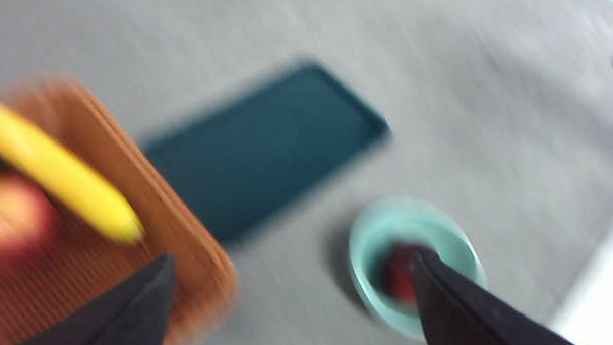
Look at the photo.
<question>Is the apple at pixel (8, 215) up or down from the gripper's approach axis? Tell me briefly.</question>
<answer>Move down.</answer>
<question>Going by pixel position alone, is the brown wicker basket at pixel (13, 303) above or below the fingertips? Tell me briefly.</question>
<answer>In the image, the brown wicker basket at pixel (13, 303) is below the fingertips.</answer>
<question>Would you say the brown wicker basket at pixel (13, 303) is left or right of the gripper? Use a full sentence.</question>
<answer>Relative to the end effector, the brown wicker basket at pixel (13, 303) falls on the left.</answer>
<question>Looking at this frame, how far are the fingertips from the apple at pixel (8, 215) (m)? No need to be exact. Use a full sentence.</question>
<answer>The separation between the fingertips and the apple at pixel (8, 215) measures 0.33m.</answer>
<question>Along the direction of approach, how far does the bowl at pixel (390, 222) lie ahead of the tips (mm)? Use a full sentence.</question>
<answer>The remaining forward travel before the fingers are even with the bowl at pixel (390, 222) is 314mm.</answer>
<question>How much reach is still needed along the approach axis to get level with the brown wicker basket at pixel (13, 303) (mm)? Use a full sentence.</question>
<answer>Moving straight along its axis, the tool tip reaches the level of the brown wicker basket at pixel (13, 303) after 212mm.</answer>
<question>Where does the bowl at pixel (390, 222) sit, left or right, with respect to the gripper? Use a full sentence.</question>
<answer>Compared with the jaws, the bowl at pixel (390, 222) is off to the right.</answer>
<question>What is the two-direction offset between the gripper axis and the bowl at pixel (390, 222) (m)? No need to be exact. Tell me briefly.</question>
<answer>Shift 0.10m right and 0.16m down.</answer>
